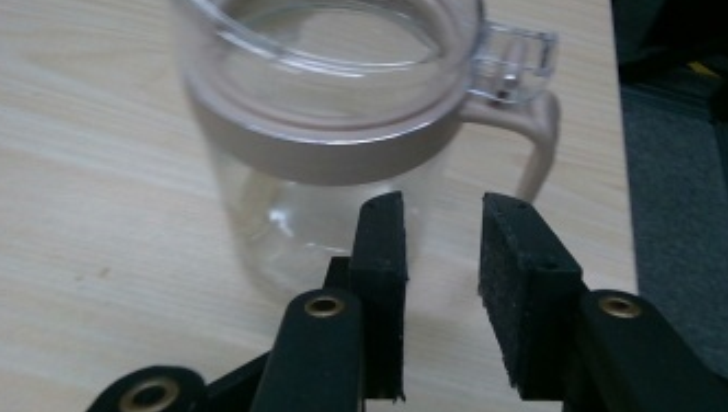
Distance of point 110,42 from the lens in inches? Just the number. 10.1
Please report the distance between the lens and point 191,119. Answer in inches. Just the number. 9.1
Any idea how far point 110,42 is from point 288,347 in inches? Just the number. 9.9
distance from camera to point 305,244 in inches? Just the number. 7.6
